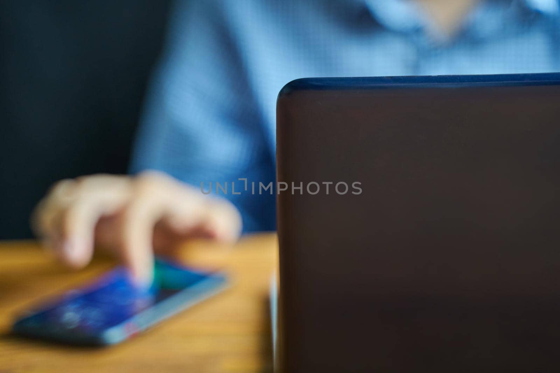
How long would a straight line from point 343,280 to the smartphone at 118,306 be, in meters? 0.162
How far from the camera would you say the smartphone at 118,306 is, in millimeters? 454
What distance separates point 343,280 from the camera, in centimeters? 35.6
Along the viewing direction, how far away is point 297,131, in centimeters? 34.5
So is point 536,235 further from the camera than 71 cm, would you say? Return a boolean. False
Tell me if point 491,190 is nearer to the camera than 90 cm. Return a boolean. True
